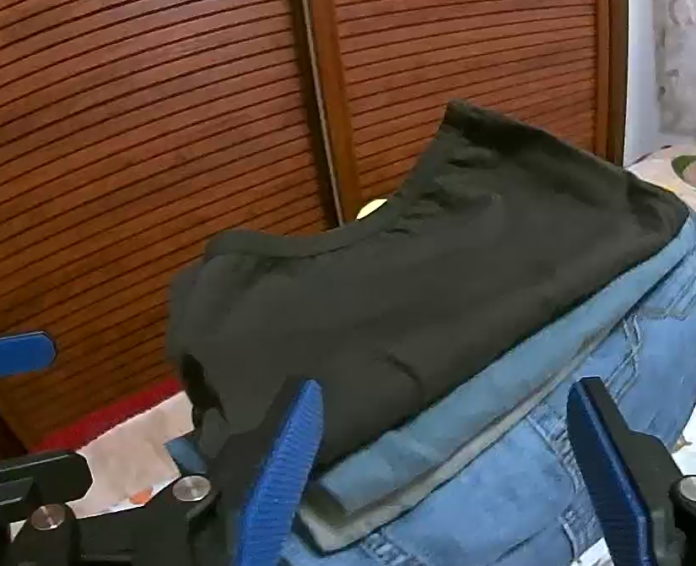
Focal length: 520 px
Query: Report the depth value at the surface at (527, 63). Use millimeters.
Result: Somewhere near 999 mm.
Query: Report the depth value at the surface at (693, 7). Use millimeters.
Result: Somewhere near 1466 mm.
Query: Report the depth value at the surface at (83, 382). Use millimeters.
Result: Somewhere near 836 mm.
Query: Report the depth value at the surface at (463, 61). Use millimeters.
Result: Somewhere near 927 mm.
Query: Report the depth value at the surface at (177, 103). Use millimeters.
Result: Somewhere near 742 mm.
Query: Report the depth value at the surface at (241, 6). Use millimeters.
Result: Somewhere near 720 mm.
